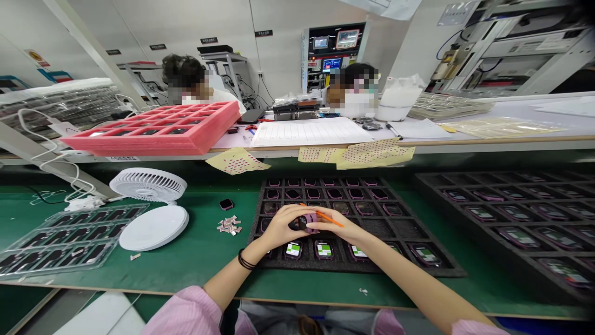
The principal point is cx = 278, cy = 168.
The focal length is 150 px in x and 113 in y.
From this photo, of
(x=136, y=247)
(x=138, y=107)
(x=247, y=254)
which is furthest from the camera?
(x=138, y=107)

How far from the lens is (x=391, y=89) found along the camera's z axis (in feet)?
1.376

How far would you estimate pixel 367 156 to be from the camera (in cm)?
39.0

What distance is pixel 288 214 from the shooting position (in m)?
0.316

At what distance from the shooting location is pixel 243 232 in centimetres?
41.3

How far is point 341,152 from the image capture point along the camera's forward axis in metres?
0.380

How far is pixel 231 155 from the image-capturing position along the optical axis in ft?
1.344

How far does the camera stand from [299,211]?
1.050 ft

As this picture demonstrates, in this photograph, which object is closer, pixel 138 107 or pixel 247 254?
pixel 247 254

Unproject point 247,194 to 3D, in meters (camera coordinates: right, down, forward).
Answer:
(-0.112, 0.125, 0.541)

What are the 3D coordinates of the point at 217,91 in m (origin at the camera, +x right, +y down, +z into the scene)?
(-0.429, -0.714, 1.034)

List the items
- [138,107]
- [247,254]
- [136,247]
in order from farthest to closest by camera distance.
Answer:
[138,107]
[136,247]
[247,254]

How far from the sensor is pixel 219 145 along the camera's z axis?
16.17 inches

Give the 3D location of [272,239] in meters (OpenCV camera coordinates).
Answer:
(-0.012, 0.193, 0.303)

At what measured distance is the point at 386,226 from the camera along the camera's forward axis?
38.4cm

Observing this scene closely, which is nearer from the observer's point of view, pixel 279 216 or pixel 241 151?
pixel 279 216

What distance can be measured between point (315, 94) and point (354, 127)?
19.9 centimetres

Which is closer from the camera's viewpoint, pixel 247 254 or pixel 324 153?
pixel 247 254

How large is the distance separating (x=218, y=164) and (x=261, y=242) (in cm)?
29.7

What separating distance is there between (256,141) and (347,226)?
329 mm

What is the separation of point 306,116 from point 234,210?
55.4 cm

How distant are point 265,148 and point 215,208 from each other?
0.322 m

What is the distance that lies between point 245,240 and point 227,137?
0.392 m
